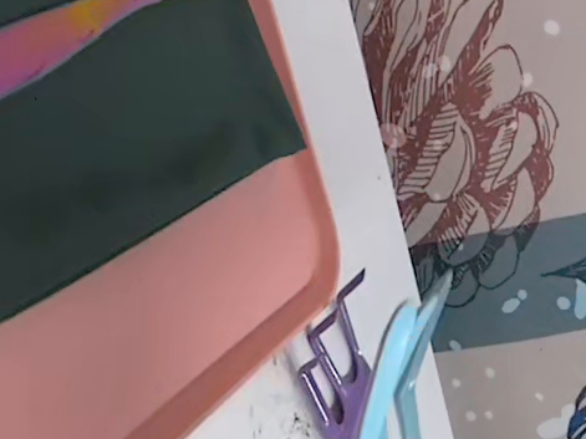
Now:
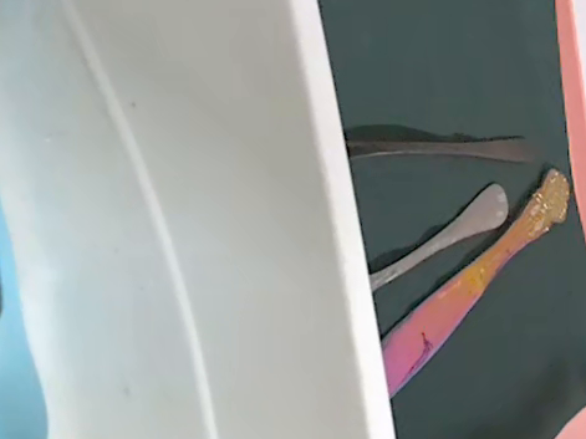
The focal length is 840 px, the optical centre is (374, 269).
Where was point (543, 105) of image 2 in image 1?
out of view
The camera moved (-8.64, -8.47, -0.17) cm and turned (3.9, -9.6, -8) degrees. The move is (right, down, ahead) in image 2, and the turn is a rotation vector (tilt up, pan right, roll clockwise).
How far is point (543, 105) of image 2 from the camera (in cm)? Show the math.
Match in image 1: out of view, so can't triangulate
Depth ≈ 41.5 cm
